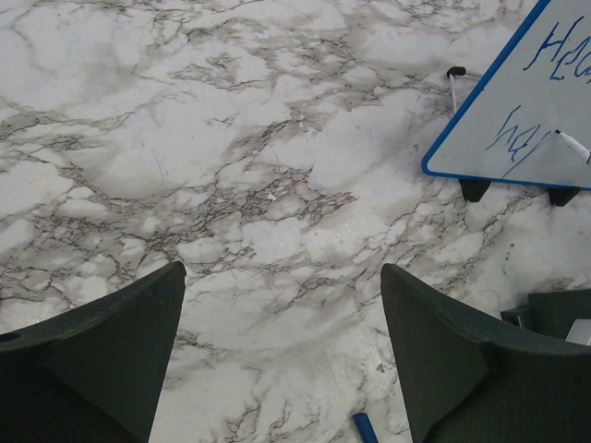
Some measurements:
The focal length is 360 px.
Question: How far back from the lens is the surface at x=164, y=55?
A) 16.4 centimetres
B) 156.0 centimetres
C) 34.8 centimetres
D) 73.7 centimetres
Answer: C) 34.8 centimetres

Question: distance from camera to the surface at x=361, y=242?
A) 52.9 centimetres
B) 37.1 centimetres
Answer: B) 37.1 centimetres

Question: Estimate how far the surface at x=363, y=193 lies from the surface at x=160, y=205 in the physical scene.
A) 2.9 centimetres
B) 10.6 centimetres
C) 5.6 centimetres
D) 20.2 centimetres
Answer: D) 20.2 centimetres

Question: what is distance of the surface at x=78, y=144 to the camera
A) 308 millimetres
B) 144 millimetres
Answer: A) 308 millimetres

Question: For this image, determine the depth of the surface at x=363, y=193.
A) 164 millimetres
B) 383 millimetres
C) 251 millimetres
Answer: B) 383 millimetres

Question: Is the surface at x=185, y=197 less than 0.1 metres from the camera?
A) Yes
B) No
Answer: B) No

